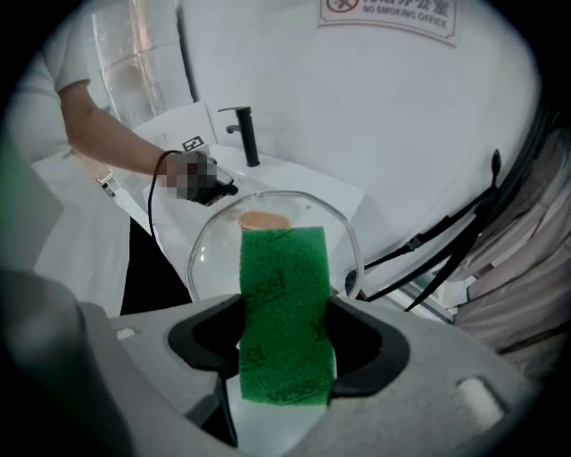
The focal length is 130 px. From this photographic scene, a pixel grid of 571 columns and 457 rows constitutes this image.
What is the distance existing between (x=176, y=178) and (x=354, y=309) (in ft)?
1.30

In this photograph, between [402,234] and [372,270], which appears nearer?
[402,234]

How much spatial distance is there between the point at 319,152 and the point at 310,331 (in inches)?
15.42

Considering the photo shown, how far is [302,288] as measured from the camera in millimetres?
99

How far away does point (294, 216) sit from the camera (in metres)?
0.29

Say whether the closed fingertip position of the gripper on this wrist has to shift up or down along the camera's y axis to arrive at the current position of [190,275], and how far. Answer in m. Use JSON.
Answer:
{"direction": "down", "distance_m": 0.030}

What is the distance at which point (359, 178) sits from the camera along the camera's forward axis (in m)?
0.31

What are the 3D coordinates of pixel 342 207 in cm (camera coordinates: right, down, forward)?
(12.6, -4.8, 28.8)

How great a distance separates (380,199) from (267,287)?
353 millimetres

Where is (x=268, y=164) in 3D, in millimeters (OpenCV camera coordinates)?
(-60, -211, 416)

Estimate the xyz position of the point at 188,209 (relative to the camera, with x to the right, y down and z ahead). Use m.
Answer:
(-0.284, -0.056, 0.338)

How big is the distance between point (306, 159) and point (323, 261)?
1.205 feet

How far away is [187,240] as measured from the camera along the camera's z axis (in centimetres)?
26.1

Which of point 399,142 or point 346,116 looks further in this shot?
point 346,116

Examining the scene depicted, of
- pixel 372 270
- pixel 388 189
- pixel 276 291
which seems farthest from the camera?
pixel 372 270

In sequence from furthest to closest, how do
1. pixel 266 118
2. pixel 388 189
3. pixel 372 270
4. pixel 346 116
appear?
pixel 372 270, pixel 266 118, pixel 388 189, pixel 346 116

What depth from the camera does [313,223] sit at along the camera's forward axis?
0.27 meters

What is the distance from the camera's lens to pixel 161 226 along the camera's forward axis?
28.0 centimetres

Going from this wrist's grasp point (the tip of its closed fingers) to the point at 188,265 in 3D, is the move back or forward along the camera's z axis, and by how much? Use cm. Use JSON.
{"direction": "forward", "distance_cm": 10.2}

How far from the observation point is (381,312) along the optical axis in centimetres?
6.4

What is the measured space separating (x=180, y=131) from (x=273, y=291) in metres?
0.78

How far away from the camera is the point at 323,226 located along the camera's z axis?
0.874ft

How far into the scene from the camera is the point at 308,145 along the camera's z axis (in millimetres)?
345

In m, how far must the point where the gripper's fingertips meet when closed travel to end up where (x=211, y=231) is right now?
0.23

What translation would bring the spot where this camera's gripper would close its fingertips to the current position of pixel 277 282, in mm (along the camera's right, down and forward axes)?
(0, -11, -6)

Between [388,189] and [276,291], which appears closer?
[276,291]

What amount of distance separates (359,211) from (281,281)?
0.36 meters
